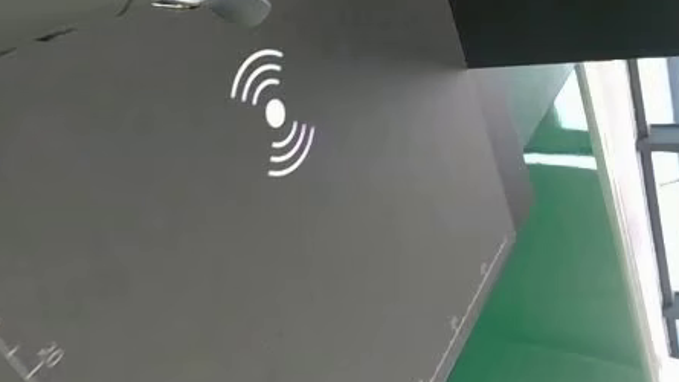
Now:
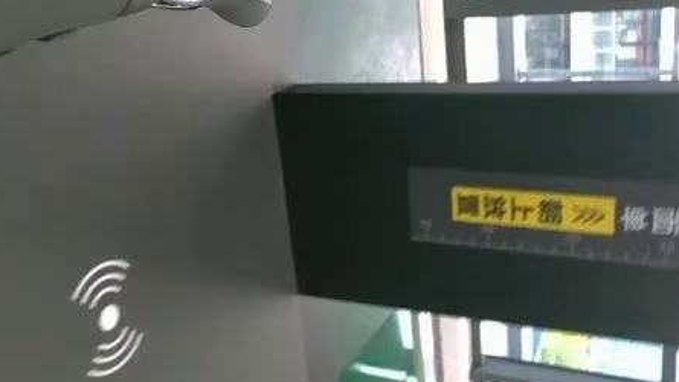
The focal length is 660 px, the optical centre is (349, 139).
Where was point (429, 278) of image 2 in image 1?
[625, 17]
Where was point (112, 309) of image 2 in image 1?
[276, 104]
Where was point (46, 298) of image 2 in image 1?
[203, 101]
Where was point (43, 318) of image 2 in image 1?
[206, 121]
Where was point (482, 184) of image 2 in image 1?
out of view
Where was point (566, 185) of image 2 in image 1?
out of view
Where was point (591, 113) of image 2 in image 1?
out of view
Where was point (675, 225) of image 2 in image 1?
out of view
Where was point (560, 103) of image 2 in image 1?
out of view
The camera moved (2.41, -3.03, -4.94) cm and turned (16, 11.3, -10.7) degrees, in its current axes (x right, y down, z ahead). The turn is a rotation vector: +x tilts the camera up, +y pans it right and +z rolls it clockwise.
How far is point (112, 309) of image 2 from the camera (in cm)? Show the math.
Same point in image 1: (276, 104)
Lens distortion: small
Corrected for the turn = (276, 104) rotated by (-16, -11.3, 10.7) degrees = (127, 266)
Disparity in y = 266 - 309 = -43 px
Pixels from centre = 266 - 139 = 127 px
Depth = (focal length * move down - pixels from centre * move ahead) / disparity = (660 * (-3.03) - 127 * (-4.94)) / (-43) = (-1999.8 - (-627.38)) / (-43) = -1372.42 / (-43) = 31.9 cm
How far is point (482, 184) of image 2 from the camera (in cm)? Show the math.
Same point in image 1: out of view, so can't triangulate
Depth by eye ≈ 37.3 cm
